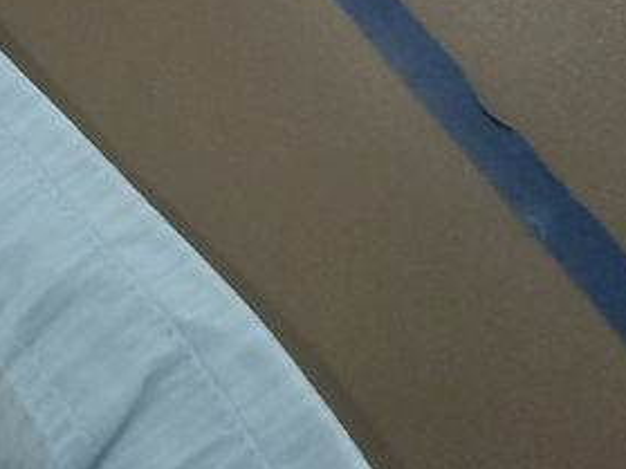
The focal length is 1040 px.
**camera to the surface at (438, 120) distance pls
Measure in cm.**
Close to 19.4 cm.

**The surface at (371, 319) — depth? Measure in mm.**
Approximately 186 mm.

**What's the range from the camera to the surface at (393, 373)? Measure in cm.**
18.2 cm or so.

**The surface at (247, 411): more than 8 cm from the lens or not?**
Yes

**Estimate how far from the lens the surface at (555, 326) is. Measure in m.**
Roughly 0.177 m.

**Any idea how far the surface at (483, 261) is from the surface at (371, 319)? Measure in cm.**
roughly 2.2 cm

